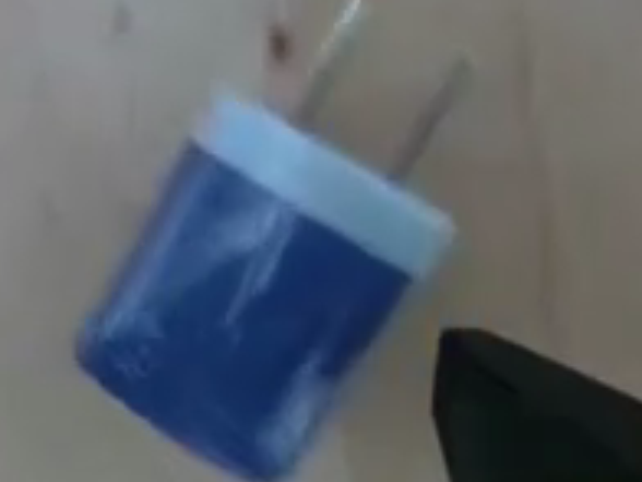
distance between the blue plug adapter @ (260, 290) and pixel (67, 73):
4.4 cm
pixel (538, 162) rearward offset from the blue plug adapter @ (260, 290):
2.3 cm
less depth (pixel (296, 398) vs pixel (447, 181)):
pixel (296, 398)
